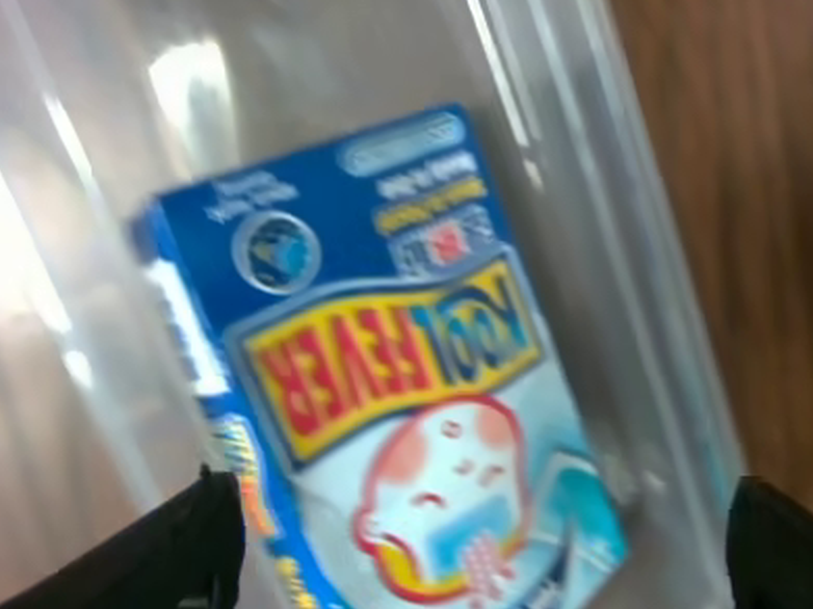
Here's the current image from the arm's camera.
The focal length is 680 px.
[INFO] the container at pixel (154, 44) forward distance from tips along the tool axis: 16.6 cm
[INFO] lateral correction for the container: Left
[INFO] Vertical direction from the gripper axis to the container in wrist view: Up
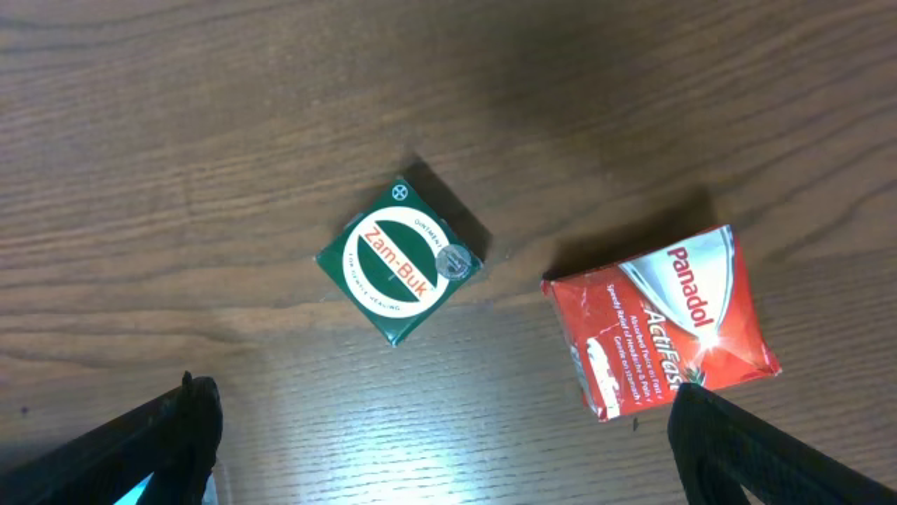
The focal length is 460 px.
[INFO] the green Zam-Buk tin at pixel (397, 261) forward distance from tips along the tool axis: 13.5 cm
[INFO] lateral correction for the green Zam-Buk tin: Left
